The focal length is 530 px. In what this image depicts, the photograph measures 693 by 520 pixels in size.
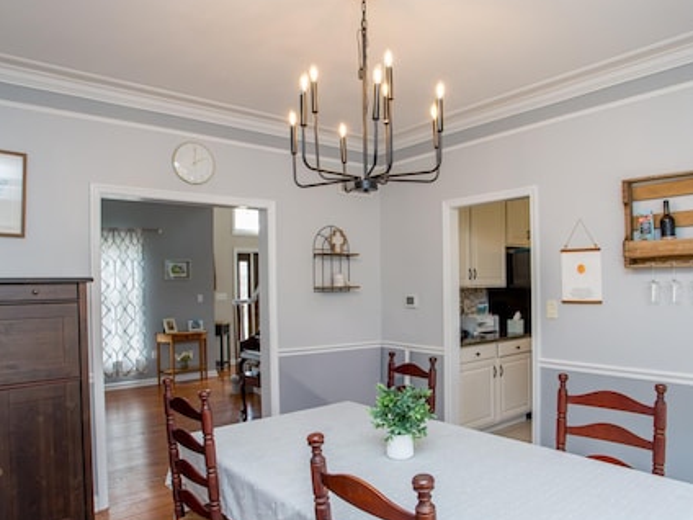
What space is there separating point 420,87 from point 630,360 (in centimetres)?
214

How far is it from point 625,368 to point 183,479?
2.50 meters

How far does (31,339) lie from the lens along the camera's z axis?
2900 mm

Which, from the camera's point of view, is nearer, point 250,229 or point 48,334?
point 48,334

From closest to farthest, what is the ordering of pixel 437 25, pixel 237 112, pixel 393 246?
pixel 437 25, pixel 237 112, pixel 393 246

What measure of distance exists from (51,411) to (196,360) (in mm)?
5179

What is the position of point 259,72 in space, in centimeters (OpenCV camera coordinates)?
(-51, -111, 326)

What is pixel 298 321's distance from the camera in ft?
14.2

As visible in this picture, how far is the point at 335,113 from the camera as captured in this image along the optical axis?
3.99m

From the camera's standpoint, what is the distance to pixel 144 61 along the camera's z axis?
3118 millimetres

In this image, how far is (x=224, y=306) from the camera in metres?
9.07

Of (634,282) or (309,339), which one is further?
(309,339)

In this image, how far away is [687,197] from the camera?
278 cm

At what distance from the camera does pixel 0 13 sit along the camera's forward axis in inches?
104

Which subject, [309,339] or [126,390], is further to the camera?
[126,390]

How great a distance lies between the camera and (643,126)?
2.98 metres

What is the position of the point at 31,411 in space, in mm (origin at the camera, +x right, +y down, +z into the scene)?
(-1649, 803, 2887)

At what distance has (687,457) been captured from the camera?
2.73 metres

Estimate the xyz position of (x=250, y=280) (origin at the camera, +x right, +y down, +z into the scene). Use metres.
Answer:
(-1.71, 0.39, 9.76)

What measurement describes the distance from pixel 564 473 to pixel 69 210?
3133 millimetres

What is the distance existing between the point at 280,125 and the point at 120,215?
13.7ft

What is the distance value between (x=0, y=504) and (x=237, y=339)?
20.2 feet

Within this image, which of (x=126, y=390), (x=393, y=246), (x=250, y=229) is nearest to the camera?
(x=393, y=246)
